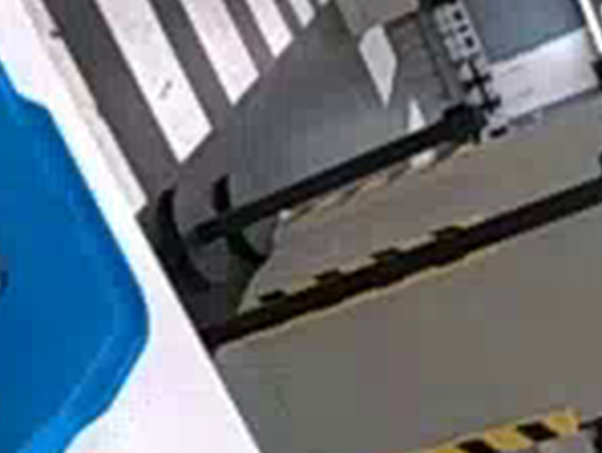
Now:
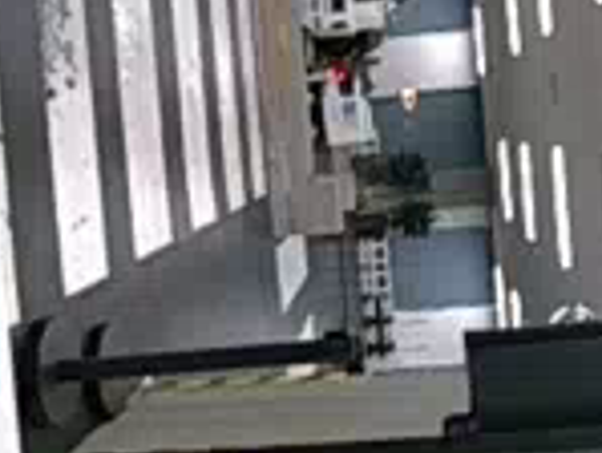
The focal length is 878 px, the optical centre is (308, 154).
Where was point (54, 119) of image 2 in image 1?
out of view
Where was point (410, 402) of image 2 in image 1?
[552, 152]
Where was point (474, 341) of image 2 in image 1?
out of view
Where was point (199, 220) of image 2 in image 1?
[277, 46]
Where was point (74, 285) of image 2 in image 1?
[184, 150]
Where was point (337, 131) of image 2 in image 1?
out of view
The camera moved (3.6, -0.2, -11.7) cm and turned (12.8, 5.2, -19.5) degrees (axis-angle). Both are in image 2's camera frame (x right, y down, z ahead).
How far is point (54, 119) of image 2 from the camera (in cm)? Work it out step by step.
Match in image 1: out of view, so can't triangulate
Depth by eye: about 270.8 cm
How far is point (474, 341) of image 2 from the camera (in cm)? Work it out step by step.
Match in image 1: out of view, so can't triangulate
Depth by eye: about 179.3 cm
